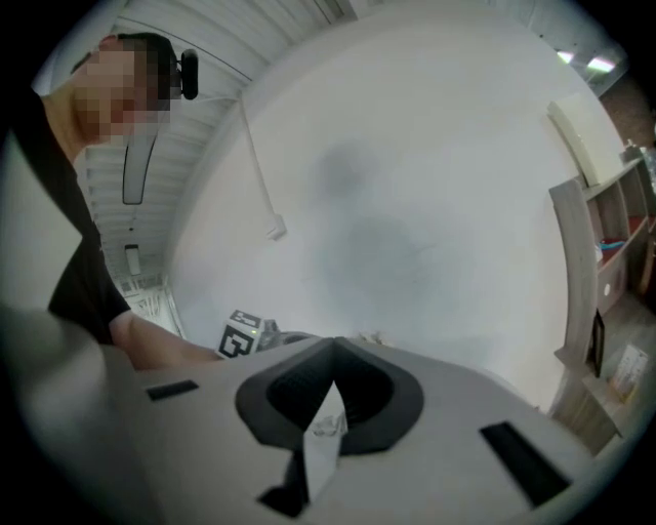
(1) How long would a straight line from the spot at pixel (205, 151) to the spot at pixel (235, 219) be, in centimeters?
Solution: Approximately 97.2 cm.
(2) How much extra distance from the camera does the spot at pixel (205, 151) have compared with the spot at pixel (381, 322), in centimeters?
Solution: 48.8 cm more distance.
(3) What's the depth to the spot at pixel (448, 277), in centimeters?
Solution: Looks like 41.3 cm.
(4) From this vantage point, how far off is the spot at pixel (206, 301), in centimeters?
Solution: Its depth is about 116.3 cm.
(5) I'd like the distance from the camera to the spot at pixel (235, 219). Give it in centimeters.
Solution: The camera is 81.9 cm from the spot at pixel (235, 219).
